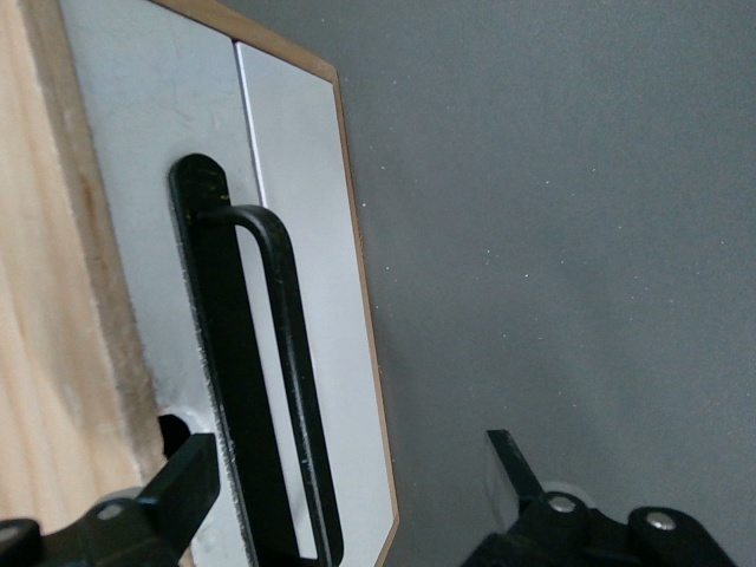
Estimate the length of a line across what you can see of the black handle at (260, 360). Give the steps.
Physical size: about 3.7 cm
Edges: (211, 371), (308, 351)
Size in pixels = sqrt((308 - 211)^2 + (371 - 351)^2) = 99 px
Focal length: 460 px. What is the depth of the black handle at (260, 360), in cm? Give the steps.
Distance = focal length * physical size / size in pixels = 460 * 3.7 / 99 = 17.2 cm
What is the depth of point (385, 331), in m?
0.34
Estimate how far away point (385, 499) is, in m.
0.34
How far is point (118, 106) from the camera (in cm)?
14.1
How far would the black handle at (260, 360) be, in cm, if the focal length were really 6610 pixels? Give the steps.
Distance = focal length * physical size / size in pixels = 6610 * 3.7 / 99 = 247.0 cm
